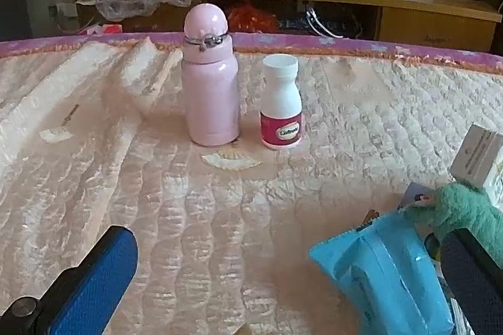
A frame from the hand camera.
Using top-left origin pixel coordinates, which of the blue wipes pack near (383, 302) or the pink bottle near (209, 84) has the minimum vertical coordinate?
the pink bottle

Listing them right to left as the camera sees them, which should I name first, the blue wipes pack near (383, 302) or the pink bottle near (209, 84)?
the blue wipes pack

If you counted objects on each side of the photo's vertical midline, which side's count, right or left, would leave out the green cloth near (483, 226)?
left

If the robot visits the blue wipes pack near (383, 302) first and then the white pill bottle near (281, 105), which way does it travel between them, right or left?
left

